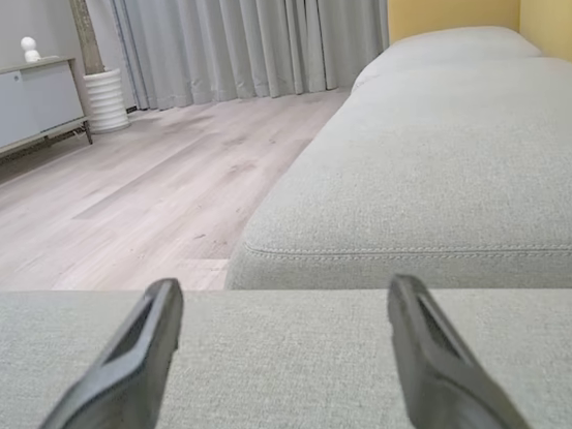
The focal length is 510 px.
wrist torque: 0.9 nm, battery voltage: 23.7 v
Q1. How much is the distance from the wooden floor at <132, 191> to point <372, 380>? Give it in meters.
A1. 1.82 m

Q2. In three-dimensional space, how far apart are point <256, 159> and point <198, 123>? Give it in meters.
A2. 1.09 m

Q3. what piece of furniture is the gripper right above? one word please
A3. sofa

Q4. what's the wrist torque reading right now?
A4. it's 0.9 nm

Q5. Let me know the depth of the wooden floor at <132, 191>. Give it in meters.
A5. 1.94 m

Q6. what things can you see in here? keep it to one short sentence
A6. there's a grey sofa, grey curtains, a wooden floor, a white pot with a trunk in it, and a cabinet with a small white ornament on top.

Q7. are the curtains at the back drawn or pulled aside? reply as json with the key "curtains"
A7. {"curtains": "drawn"}

